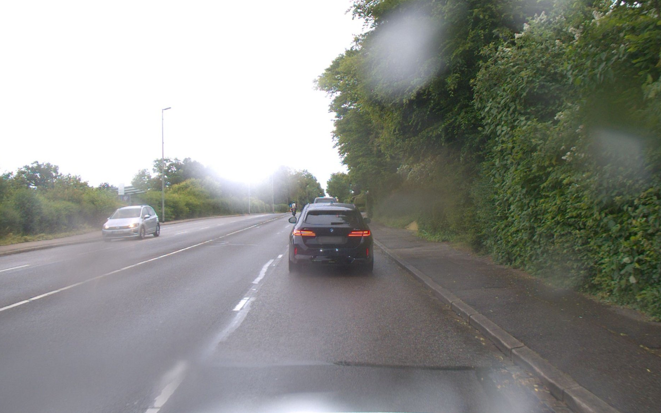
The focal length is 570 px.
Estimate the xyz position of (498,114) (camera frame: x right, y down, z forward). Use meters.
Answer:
(3.18, -1.67, 10.82)

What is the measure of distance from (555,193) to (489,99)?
2854mm

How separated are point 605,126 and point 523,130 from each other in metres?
2.15

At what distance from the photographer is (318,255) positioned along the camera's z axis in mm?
11646

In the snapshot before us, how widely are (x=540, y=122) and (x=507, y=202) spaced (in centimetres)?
213

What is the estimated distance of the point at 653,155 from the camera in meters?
6.00

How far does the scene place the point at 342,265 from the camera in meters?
11.7

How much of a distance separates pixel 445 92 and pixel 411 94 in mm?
868

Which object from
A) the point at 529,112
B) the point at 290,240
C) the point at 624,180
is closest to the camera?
the point at 624,180

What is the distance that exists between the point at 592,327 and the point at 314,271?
629cm

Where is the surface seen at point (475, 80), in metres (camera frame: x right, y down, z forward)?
(3.14, -2.61, 12.35)

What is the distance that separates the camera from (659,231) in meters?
6.45

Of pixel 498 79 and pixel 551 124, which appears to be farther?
pixel 498 79

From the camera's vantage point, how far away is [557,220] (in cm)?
922

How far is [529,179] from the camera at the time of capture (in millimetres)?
9820

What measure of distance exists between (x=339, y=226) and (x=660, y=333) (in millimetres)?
6777

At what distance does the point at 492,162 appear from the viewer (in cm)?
1181

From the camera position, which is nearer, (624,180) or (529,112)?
(624,180)

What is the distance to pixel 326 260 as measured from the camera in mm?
11622

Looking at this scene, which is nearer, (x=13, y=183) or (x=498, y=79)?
(x=498, y=79)

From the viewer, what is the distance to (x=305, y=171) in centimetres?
1174

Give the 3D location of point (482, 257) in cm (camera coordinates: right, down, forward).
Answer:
(371, 120, 1395)

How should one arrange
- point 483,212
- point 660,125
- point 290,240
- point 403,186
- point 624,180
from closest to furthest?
point 660,125, point 624,180, point 290,240, point 483,212, point 403,186
